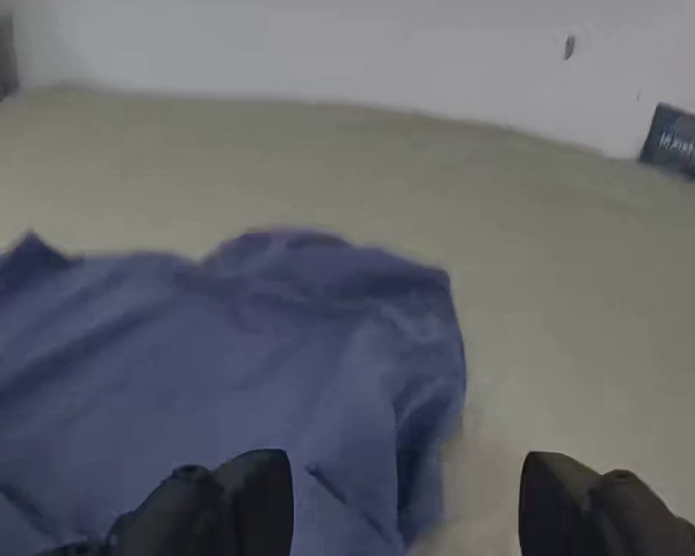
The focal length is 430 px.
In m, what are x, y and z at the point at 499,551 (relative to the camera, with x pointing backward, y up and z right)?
(-0.206, -0.162, 0.083)

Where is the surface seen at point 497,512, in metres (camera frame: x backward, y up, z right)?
(-0.225, -0.146, 0.088)

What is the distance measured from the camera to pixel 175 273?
36.7 cm

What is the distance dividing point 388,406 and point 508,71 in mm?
752

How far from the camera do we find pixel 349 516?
8.43 inches

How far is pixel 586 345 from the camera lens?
32.7 cm

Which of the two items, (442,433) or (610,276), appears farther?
(610,276)

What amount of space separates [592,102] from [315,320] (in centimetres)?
76.8

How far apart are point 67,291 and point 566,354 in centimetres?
44.6

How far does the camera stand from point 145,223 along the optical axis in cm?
45.1

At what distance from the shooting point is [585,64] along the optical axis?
688mm

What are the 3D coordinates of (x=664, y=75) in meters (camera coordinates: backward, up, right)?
(-0.638, 0.420, 0.631)

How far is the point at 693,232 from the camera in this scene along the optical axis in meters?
0.485

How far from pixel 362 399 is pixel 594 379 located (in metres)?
0.191

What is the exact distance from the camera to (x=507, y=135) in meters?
0.733

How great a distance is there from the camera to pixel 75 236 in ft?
1.408

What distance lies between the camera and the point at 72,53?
97.5 cm

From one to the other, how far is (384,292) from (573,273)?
21.9 cm

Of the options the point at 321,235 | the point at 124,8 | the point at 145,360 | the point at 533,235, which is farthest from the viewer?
the point at 124,8

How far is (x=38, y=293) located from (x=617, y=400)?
515mm

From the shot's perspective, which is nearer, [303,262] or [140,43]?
[303,262]

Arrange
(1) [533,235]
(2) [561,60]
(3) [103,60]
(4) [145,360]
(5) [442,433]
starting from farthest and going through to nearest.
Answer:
(3) [103,60] → (2) [561,60] → (1) [533,235] → (4) [145,360] → (5) [442,433]
